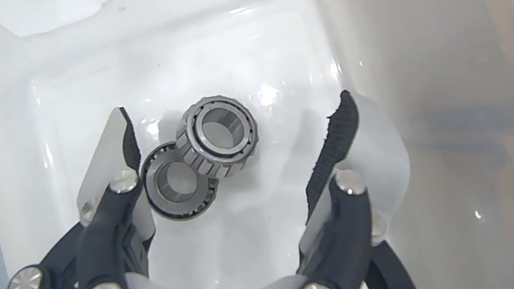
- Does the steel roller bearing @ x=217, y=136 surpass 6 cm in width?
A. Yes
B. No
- B. No
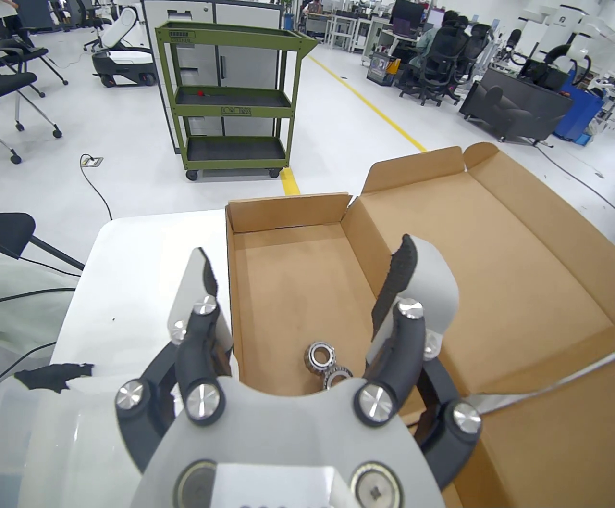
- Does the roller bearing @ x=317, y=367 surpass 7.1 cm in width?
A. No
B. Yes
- A. No
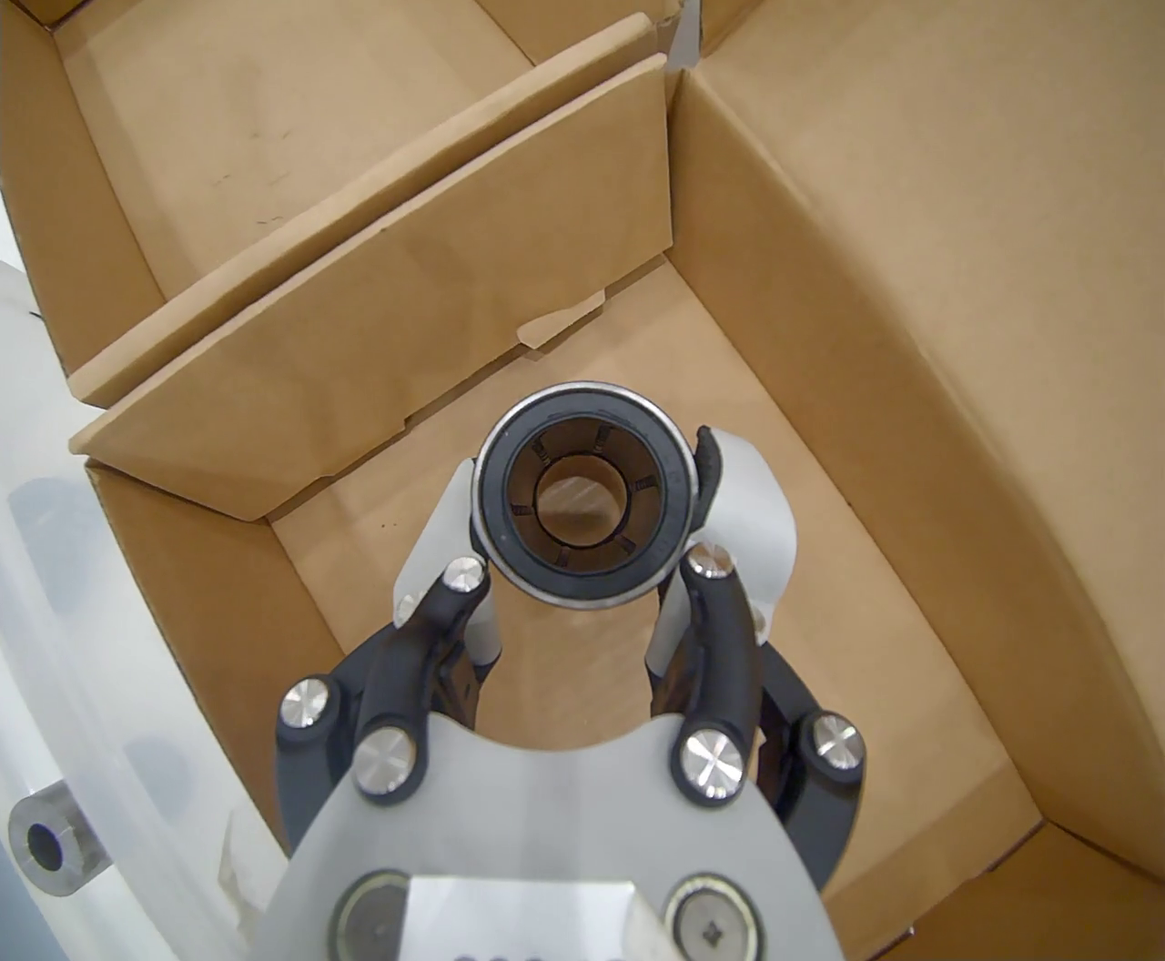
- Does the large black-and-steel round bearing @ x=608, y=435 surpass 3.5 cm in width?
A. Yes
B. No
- A. Yes
